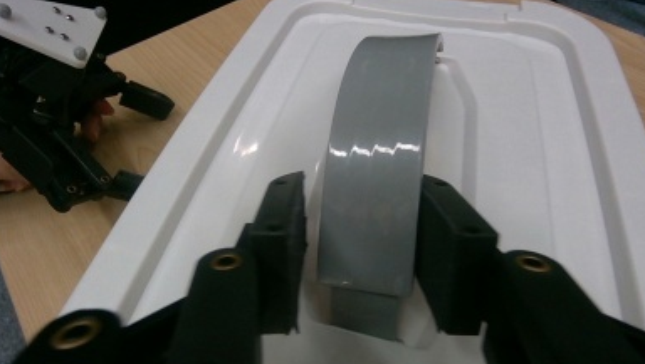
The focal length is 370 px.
Give me the depth of the white lid at (553,155).
Answer:
That's 145 millimeters.
How far away does point (15,349) sit from the point where this was shot?
Answer:
I'd say 778 millimeters.
Estimate the camera's range to point (593,234).
Answer:
Its depth is about 114 millimeters.
